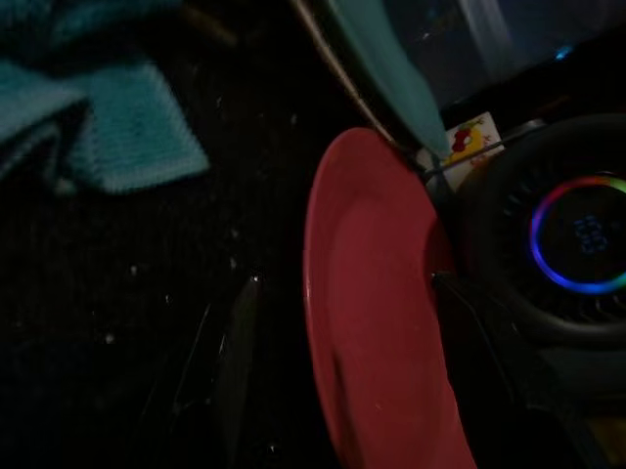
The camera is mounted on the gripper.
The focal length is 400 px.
How far from the camera would you say pixel (467, 226) is?
316 millimeters
How far is pixel (451, 266) to pixel (165, 192)?
266 millimeters
In the actual world, pixel (504, 270) is how far from pixel (407, 428)?
161 millimeters
Quick one: how much further out is pixel (545, 268) than pixel (165, 192)?
171 millimeters
Check: pixel (451, 266) nearer than 200 millimeters to camera? Yes or no?
no
